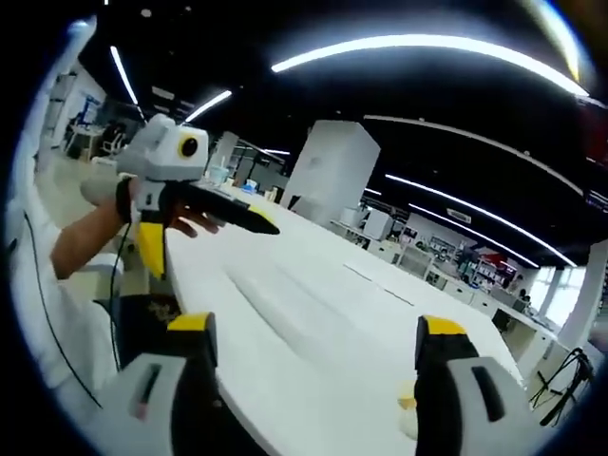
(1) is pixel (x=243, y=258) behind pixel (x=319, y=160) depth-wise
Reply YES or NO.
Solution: NO
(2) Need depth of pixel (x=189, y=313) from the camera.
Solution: Looks like 17.9 cm.
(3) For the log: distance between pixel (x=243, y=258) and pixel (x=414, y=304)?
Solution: approx 53.4 cm
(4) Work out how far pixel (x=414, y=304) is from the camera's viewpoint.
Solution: Approximately 56.3 cm.
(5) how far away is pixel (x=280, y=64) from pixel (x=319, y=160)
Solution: About 192.0 cm, straight-line.
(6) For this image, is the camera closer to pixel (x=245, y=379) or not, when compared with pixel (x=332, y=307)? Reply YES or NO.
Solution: YES
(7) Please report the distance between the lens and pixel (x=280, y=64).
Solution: It's about 205.0 cm away.
